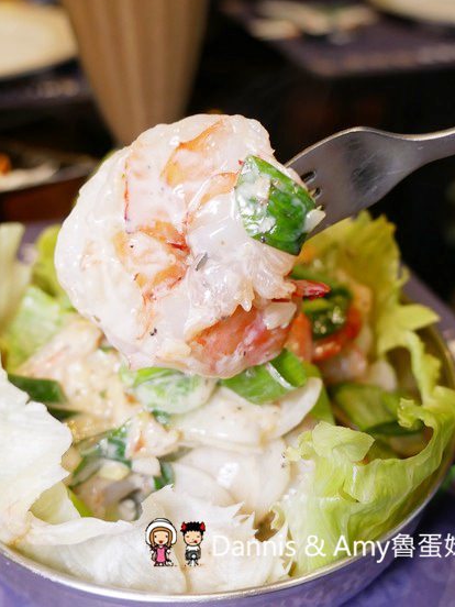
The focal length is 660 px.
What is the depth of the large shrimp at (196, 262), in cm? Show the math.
Endpoints: (203, 114), (203, 376)
True span: about 6.7 cm
Apparent span = 376 - 114 = 262 px
Distance from the camera = focal length * true span / apparent span = 660 * 6.7 / 262 = 16.9 cm
